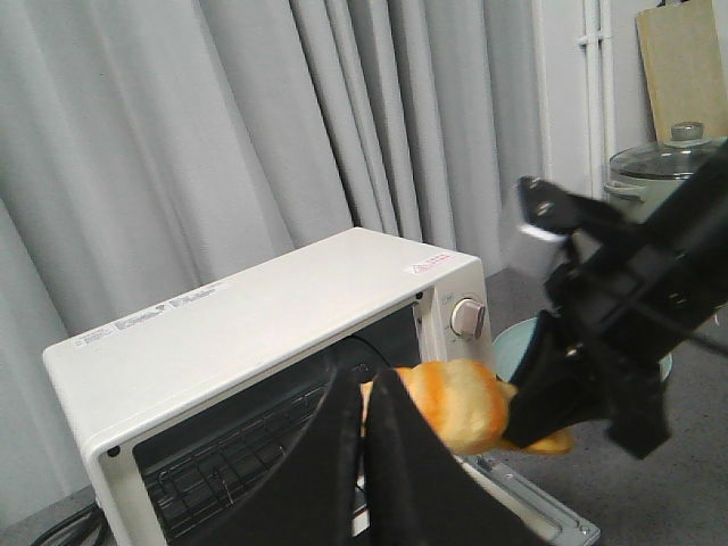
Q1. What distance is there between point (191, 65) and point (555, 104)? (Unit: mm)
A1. 661 mm.

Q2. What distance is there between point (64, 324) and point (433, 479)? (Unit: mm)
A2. 644 mm.

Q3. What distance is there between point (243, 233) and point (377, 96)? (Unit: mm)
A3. 292 mm.

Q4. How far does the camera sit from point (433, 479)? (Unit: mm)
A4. 74 mm.

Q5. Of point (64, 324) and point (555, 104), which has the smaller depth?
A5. Point (64, 324).

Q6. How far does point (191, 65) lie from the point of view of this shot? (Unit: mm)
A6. 623 mm.

